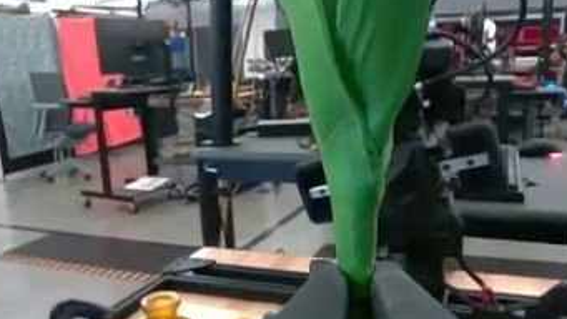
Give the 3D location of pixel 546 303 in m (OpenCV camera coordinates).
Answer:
(0.303, 0.166, 0.600)

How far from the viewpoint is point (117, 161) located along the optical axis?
17.387 ft

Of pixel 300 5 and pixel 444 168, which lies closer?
pixel 300 5

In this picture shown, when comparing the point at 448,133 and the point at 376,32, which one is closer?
the point at 376,32

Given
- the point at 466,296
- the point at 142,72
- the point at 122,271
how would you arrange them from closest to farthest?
the point at 466,296 → the point at 122,271 → the point at 142,72

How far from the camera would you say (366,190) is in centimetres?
9.8

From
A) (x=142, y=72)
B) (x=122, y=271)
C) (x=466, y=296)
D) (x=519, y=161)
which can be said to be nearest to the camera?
(x=466, y=296)

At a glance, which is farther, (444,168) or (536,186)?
(536,186)

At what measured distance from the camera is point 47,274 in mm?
3134

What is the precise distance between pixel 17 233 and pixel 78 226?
425mm

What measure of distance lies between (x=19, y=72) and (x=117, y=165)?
4.239 feet

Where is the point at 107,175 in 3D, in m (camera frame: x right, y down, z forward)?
(-1.484, 0.138, 4.588)

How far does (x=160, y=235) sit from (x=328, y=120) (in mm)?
3787

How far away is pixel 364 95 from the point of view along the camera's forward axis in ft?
0.316

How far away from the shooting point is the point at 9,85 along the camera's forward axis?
5.208 metres

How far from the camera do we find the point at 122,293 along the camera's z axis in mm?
2855

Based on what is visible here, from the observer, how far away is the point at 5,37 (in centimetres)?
514.5

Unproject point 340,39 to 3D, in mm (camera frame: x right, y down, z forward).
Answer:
(10, -21, 96)

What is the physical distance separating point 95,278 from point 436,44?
292.3cm

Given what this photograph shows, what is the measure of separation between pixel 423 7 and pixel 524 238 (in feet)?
2.935

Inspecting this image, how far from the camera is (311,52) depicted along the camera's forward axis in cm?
9.8

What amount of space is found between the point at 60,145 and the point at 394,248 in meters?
5.452

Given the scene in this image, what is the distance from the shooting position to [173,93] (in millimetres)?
4604
